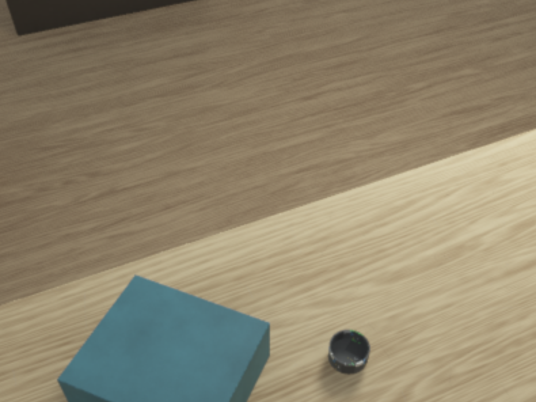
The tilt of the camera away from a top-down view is 45°.
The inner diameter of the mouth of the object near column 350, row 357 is 42 mm.
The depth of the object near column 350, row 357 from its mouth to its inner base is 15 mm.
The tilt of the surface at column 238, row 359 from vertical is 90°.
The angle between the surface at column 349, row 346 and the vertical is 89°.
